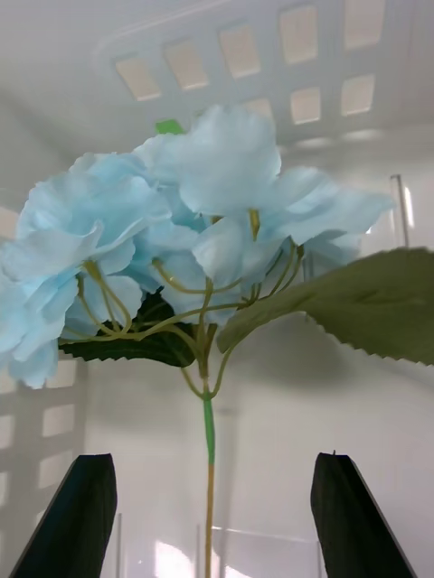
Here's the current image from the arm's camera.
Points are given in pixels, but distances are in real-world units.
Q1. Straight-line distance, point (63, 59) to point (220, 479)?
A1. 21.8 cm

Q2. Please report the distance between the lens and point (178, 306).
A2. 16.4 cm

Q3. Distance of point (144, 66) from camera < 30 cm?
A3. yes

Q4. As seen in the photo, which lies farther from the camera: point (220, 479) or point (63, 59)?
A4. point (220, 479)

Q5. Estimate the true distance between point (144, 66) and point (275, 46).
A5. 5.9 cm

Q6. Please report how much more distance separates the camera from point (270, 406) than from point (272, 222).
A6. 4.4 cm

